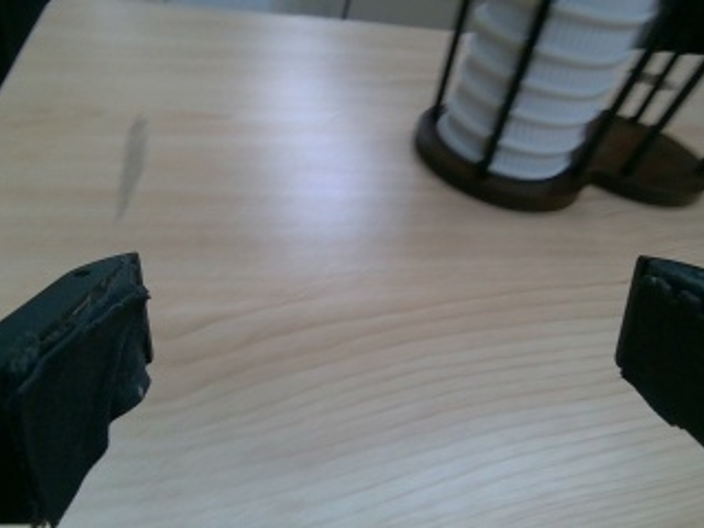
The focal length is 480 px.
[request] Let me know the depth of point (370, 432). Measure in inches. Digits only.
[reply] 6.2
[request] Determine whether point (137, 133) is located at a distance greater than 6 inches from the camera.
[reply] Yes
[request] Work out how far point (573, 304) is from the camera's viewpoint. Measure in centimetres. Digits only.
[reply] 22.0
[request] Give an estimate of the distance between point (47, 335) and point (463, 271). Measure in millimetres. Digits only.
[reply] 186
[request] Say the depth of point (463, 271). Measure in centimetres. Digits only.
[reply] 22.2
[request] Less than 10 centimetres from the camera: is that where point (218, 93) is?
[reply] No
